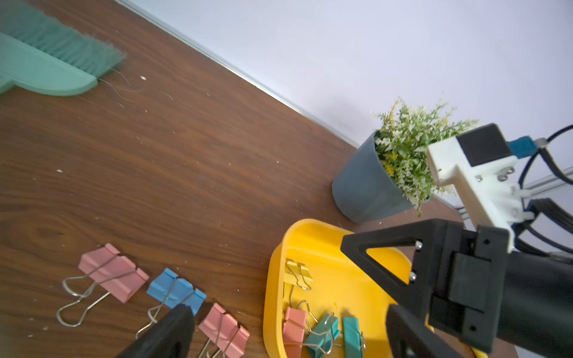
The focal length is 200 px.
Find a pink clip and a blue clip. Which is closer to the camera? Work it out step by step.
Pink clip: at (122, 286), depth ≈ 18.2 cm
Blue clip: at (188, 296), depth ≈ 20.6 cm
Comparison: 18.2 < 20.6
Answer: pink clip
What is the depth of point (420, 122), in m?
0.282
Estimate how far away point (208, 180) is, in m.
0.289
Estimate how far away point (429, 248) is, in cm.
13.6
